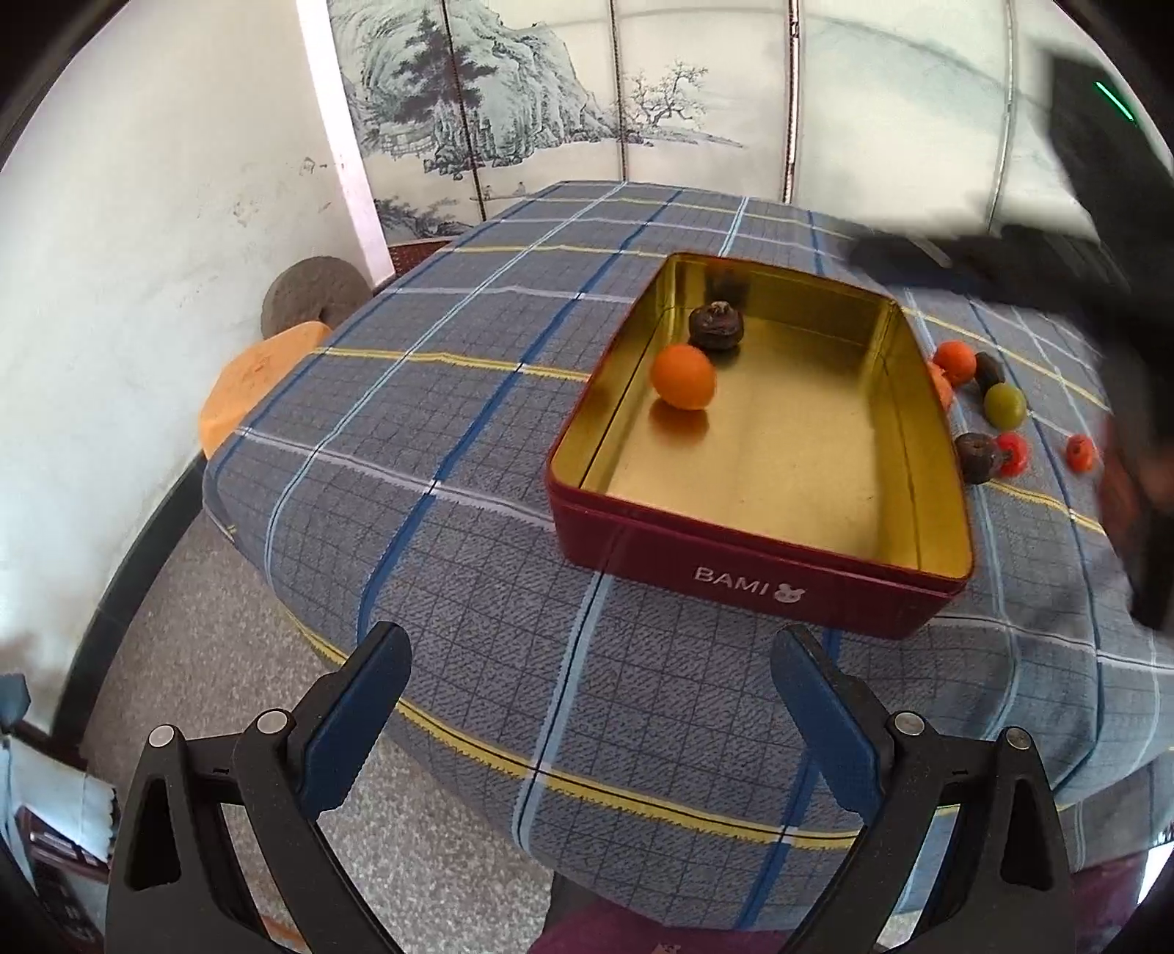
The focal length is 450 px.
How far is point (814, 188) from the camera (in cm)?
72.2
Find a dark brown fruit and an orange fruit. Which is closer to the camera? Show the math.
Dark brown fruit: pixel (715, 326), depth ≈ 27.5 cm
Orange fruit: pixel (682, 372), depth ≈ 23.7 cm
Depths: 23.7 < 27.5
Closer to the camera: orange fruit
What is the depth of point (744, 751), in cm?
14.4
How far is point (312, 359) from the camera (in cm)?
34.4
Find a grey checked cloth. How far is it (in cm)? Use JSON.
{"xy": [613, 723], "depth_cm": 15.9}
